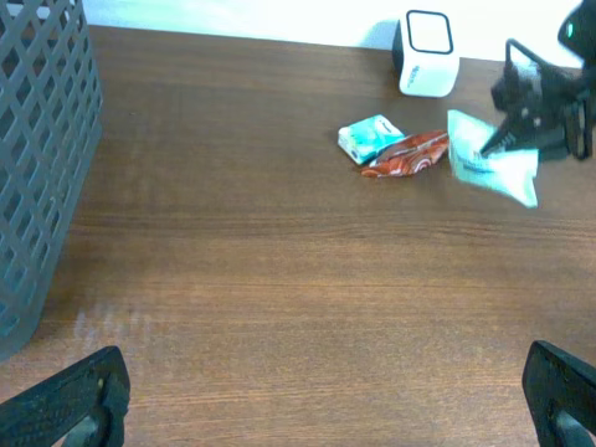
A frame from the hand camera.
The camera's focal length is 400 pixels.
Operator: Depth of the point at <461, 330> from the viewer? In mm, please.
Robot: 397 millimetres
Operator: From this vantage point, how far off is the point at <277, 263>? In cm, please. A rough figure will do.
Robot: 43 centimetres
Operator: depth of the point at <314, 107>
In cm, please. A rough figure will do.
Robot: 60 centimetres
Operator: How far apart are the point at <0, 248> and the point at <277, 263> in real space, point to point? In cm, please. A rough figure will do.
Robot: 23 centimetres
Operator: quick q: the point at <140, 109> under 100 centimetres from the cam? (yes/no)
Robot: yes
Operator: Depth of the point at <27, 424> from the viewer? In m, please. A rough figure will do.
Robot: 0.07 metres
